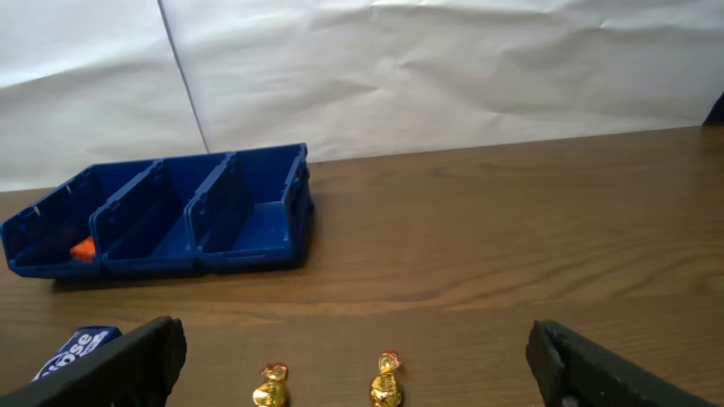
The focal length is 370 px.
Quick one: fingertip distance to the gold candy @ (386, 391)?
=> Estimated at 0.180 metres.
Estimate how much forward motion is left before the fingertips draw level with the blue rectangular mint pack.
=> 0.140 metres ahead.
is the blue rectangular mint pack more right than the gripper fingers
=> nope
